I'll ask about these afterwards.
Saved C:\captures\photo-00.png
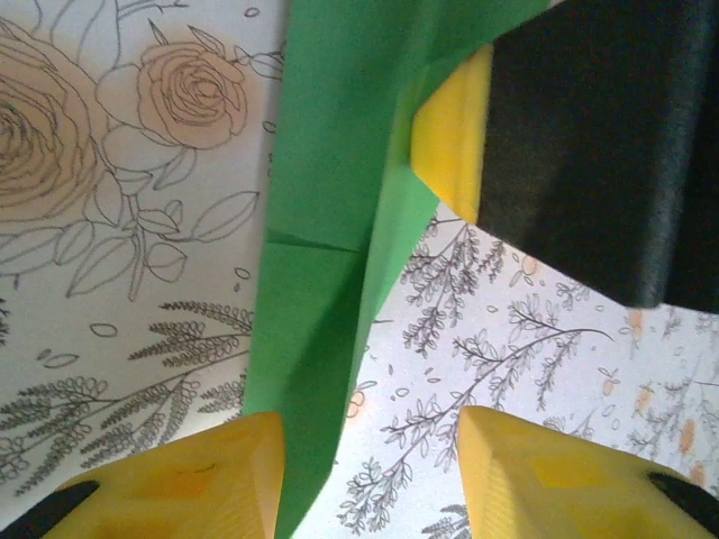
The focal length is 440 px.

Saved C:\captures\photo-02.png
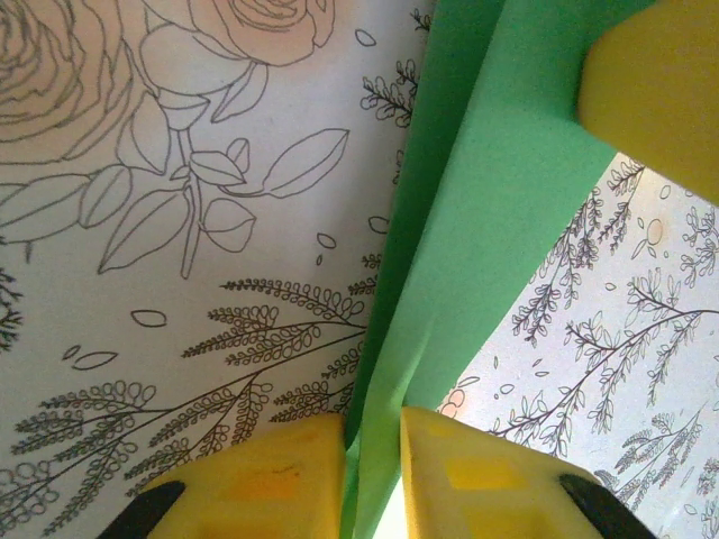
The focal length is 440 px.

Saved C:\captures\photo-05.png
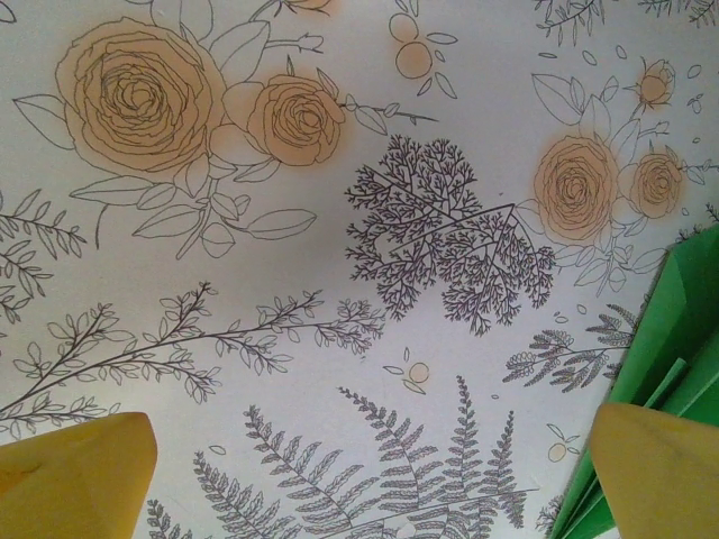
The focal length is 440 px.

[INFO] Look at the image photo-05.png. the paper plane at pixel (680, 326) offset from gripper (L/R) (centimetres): right: 13.1
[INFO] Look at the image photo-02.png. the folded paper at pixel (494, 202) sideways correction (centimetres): right: 2.5
